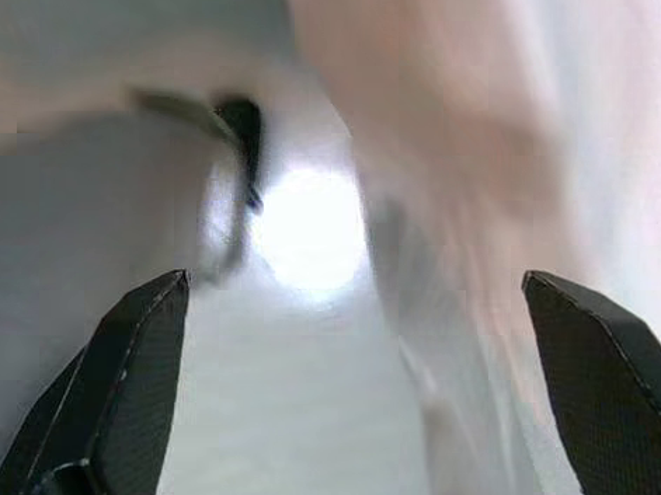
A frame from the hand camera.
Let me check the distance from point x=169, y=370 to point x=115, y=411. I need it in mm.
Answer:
25 mm
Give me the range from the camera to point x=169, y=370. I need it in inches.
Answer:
3.8 in
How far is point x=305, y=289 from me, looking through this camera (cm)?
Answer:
68.2 cm
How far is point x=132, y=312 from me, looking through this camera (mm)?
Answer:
89 mm
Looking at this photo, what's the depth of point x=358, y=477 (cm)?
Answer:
85.5 cm
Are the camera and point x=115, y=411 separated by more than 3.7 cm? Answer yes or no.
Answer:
Yes
